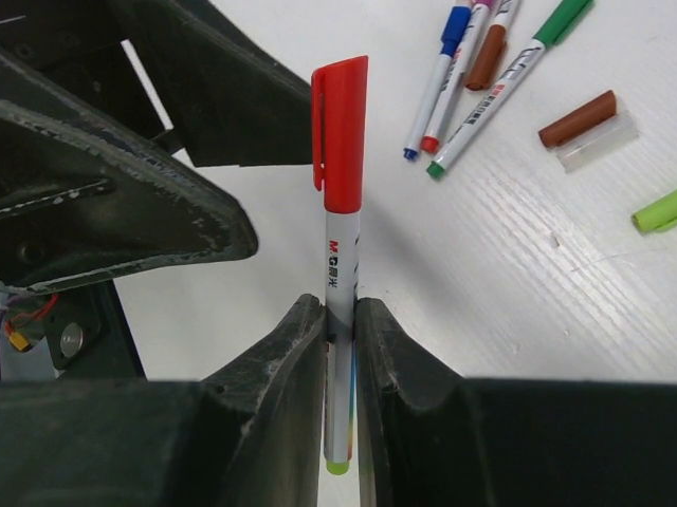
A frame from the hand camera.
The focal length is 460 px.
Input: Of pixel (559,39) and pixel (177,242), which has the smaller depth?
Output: Pixel (177,242).
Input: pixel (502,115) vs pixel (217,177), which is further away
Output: Pixel (217,177).
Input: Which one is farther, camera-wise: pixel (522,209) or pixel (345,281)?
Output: Pixel (522,209).
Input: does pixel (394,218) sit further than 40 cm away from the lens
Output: No.
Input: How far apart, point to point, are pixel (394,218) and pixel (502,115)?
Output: About 9.0 cm.
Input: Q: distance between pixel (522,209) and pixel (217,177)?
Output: About 23.9 cm.
